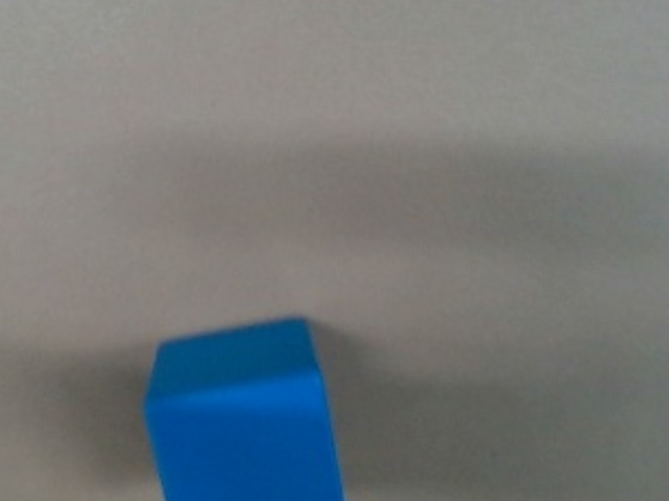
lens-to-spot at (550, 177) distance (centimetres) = 27.2
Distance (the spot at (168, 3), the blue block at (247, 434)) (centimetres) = 12.7
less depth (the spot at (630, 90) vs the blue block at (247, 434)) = blue block at (247, 434)
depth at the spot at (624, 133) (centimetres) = 27.2
